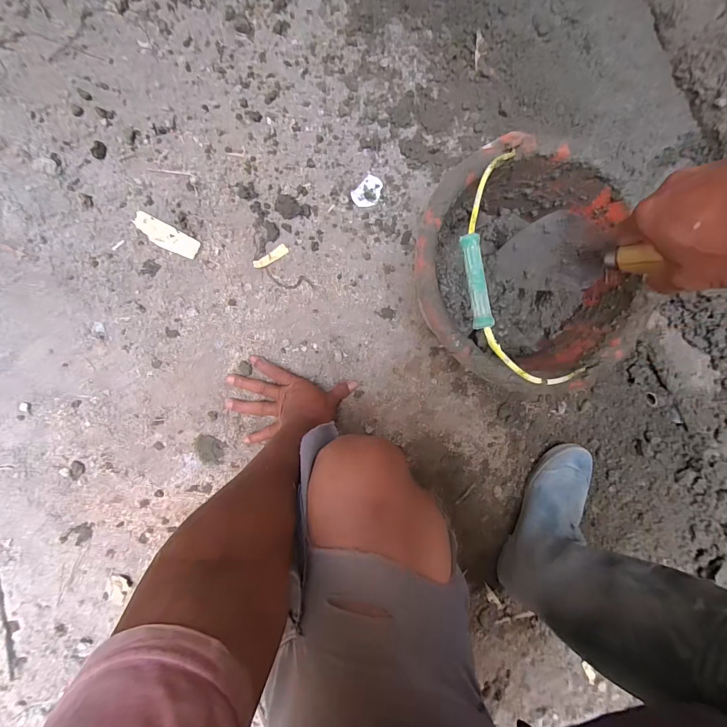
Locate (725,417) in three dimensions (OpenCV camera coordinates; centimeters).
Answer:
(65.3, 9.7, 66.9)

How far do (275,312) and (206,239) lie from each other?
153mm

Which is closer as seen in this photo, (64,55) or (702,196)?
(702,196)

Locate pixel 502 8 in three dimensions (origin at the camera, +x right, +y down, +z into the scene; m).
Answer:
(0.235, -0.602, 0.628)

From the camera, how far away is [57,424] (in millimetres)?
542

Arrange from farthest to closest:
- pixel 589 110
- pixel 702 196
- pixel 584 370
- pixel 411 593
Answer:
pixel 589 110 > pixel 584 370 > pixel 411 593 > pixel 702 196

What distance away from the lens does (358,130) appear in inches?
23.52

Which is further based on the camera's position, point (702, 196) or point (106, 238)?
point (106, 238)

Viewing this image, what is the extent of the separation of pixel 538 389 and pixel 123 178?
2.149 ft

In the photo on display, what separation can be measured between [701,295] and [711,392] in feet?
0.58

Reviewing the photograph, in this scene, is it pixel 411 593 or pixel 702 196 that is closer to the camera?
pixel 702 196

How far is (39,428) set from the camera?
1.783 feet

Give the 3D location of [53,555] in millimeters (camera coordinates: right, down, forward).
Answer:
(-470, 291, 562)

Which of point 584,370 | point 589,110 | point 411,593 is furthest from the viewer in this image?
point 589,110

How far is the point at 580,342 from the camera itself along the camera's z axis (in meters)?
0.48

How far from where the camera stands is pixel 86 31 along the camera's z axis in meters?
0.57

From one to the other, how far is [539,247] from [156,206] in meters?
0.54

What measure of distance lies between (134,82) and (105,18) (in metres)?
0.11

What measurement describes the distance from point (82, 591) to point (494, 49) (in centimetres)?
109.5

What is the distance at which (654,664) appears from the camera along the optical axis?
0.37m

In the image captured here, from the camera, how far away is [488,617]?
65.1 centimetres

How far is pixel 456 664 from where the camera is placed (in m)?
0.34

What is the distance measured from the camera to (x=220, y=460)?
1.857ft
